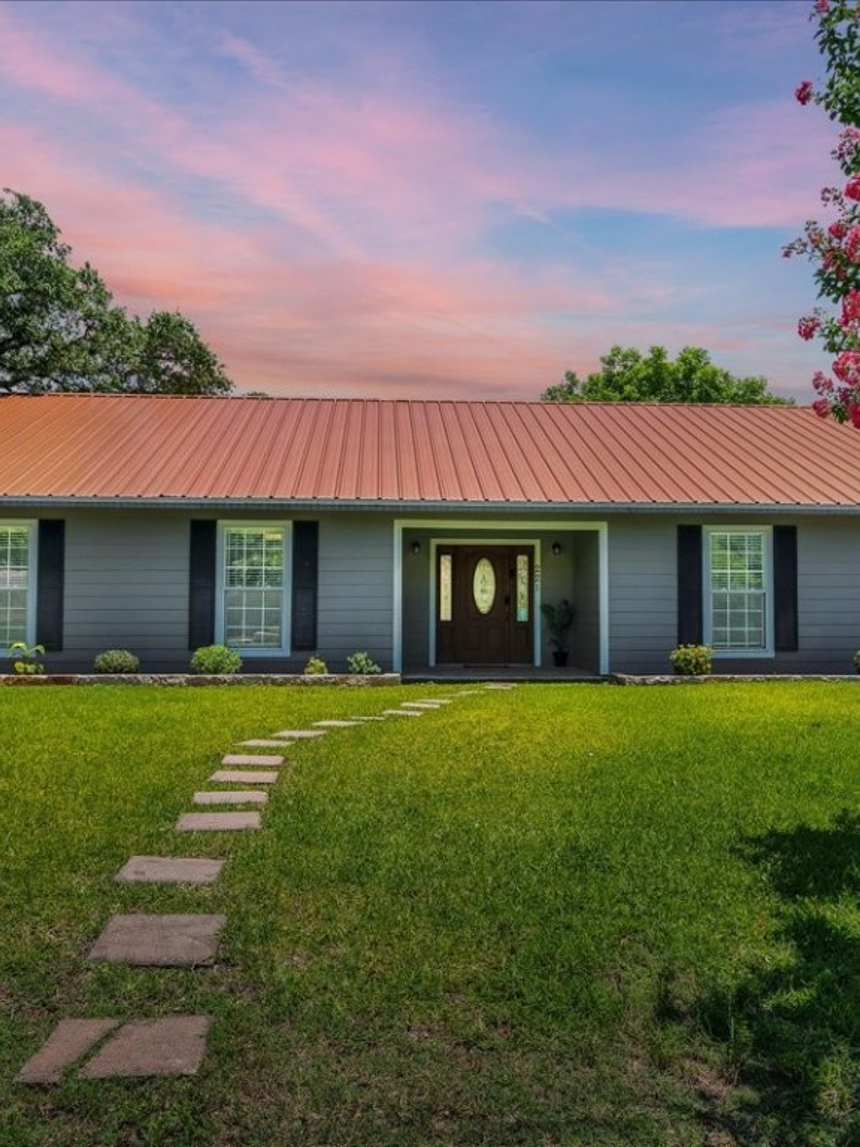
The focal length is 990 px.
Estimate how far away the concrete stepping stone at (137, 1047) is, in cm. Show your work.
Edge pixels: (83, 1066), (202, 1061)
Physical size ≈ 32.9 cm
Size in the image = √((202 - 83)² + (1066 - 1061)²) = 119 px
Depth = focal length × physical size / size in the image = 990 × 32.9 / 119 = 273.7 cm
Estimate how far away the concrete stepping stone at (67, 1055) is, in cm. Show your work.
Edge pixels: (16, 1081), (117, 1020)
Physical size ≈ 32.5 cm
Size in the image = √((117 - 16)² + (1081 - 1020)²) = 118 px
Depth = focal length × physical size / size in the image = 990 × 32.5 / 118 = 272.7 cm
